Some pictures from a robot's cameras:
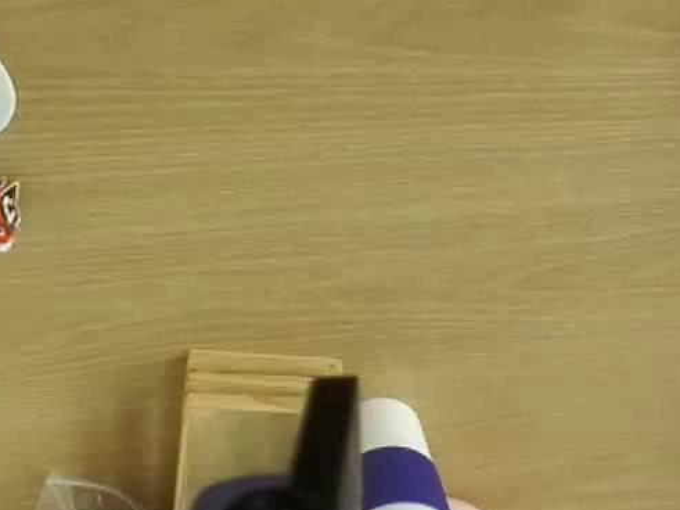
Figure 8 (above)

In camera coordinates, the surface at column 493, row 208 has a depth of 69.8 centimeters.
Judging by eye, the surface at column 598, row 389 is 79.8 centimeters from the camera.
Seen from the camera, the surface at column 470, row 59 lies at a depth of 63.9 centimeters.
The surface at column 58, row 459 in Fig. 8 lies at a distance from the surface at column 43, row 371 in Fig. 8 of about 8.4 centimeters.
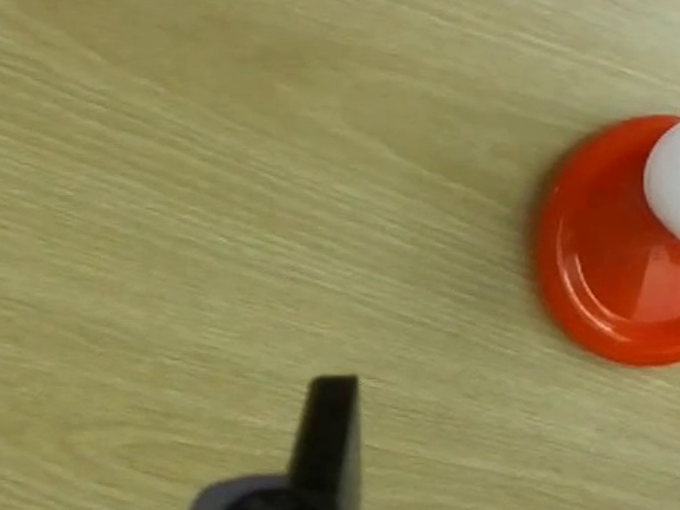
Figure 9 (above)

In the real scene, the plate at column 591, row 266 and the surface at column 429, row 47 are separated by 14.3 centimeters, point to point.
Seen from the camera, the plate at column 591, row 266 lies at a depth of 53.1 centimeters.
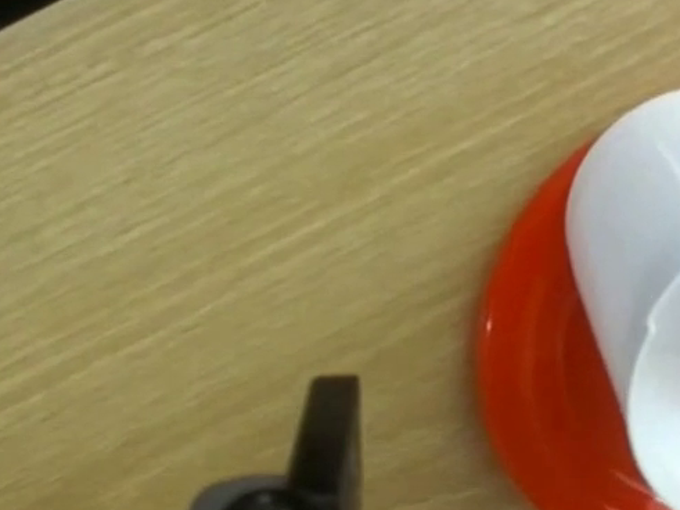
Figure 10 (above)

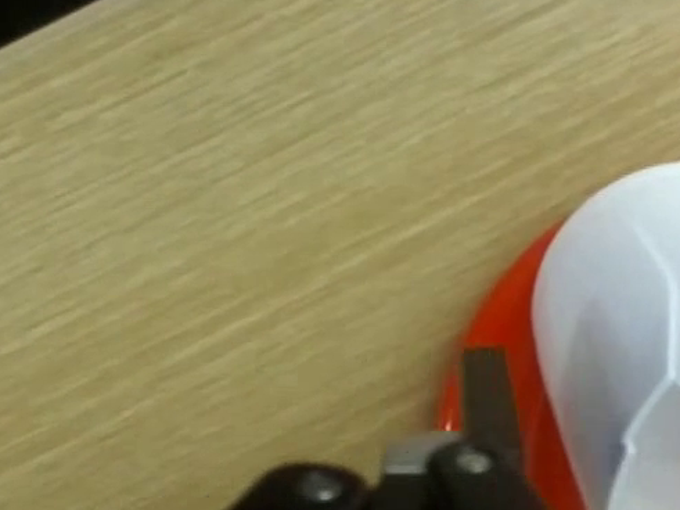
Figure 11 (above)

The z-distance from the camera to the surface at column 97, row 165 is 24.7 centimeters.
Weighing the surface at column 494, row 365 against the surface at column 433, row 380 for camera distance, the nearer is the surface at column 494, row 365.
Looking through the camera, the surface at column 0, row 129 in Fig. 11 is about 24.7 centimeters away.
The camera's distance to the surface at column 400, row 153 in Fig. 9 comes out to 52.0 centimeters.
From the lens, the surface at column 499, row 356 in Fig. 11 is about 15.8 centimeters away.
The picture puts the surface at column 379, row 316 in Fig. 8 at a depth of 74.1 centimeters.
